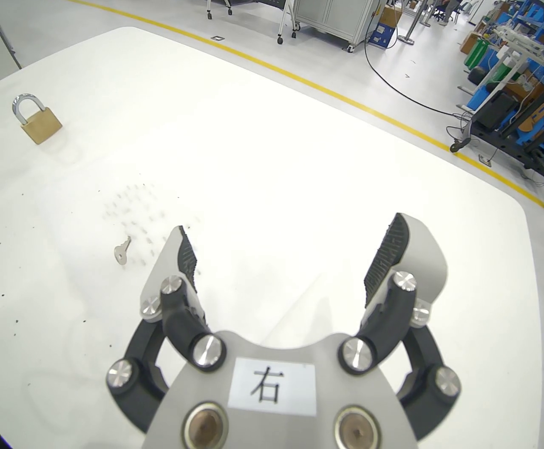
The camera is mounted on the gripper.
In this image, the spot at pixel (373, 180) is behind the spot at pixel (133, 304) by roughly 12.7 centimeters.
From the camera's viewpoint, the farther of the spot at pixel (80, 105) and the small silver key @ (122, 251) is the spot at pixel (80, 105).
From the lens, the spot at pixel (194, 95) is about 35.0 centimeters away.
Measured in 3D, the distance from the spot at pixel (415, 20) to the small silver key @ (122, 251) is 524.5 centimeters.
Between the spot at pixel (415, 20) and the spot at pixel (134, 216), the lens is nearest to the spot at pixel (134, 216).
Seen from the camera, the spot at pixel (178, 210) lies at a depth of 23.4 centimeters.
